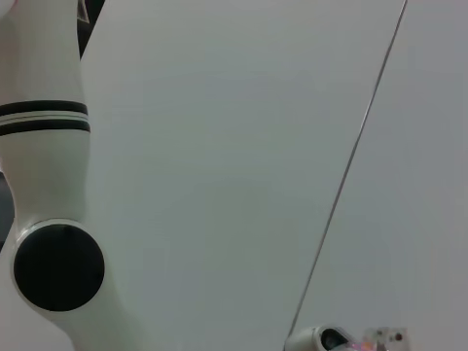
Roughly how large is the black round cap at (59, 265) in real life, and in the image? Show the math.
Real size ≈ 5.6 cm
Endpoints: (27, 298), (90, 236)
Size in the image = √((90 − 27)² + (298 − 236)²) = 88 px
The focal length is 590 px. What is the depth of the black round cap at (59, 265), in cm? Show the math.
Depth = focal length × real size ÷ size in the image = 590 × 5.6 ÷ 88 = 37.5 cm
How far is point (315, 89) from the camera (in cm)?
74.2
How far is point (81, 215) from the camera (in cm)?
40.3
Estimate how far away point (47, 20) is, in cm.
37.5
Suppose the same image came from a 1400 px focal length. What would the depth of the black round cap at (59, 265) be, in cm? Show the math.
Depth = focal length × real size ÷ size in the image = 1400 × 5.6 ÷ 88 = 89.1 cm
